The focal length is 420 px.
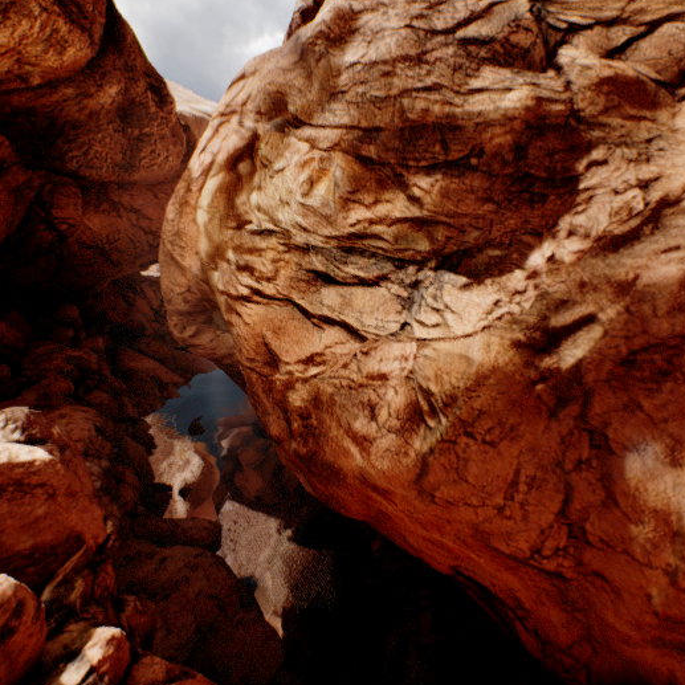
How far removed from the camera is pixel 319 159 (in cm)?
1450

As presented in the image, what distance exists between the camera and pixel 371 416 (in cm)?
1233

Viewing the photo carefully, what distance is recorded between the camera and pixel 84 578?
10069 mm

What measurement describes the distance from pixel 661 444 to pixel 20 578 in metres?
15.0

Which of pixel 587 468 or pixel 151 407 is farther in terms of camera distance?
pixel 151 407

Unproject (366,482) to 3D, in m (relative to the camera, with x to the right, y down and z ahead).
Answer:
(0.69, 4.17, 12.77)

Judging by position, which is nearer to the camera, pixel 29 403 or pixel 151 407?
pixel 29 403

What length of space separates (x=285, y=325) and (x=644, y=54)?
14102mm

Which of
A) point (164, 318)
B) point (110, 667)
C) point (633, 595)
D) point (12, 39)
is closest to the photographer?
point (110, 667)

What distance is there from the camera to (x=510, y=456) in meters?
11.1

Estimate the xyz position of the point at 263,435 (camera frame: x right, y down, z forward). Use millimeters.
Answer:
(-7203, 8318, 38179)

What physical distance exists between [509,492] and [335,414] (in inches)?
203

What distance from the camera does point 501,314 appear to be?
1169cm

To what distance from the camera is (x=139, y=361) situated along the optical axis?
132 feet

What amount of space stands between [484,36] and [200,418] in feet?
114

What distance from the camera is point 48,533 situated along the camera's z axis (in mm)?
9489

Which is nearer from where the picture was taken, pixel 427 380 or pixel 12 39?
pixel 427 380

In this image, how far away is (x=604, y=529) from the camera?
11.0m

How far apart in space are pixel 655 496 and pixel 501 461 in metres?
3.52

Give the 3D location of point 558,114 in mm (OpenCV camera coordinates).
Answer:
(6070, -6432, 12005)

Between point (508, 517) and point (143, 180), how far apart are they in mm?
32214

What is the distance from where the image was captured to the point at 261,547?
27.9 metres

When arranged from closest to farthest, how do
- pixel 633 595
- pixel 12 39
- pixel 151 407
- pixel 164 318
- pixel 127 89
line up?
pixel 633 595 → pixel 12 39 → pixel 127 89 → pixel 151 407 → pixel 164 318
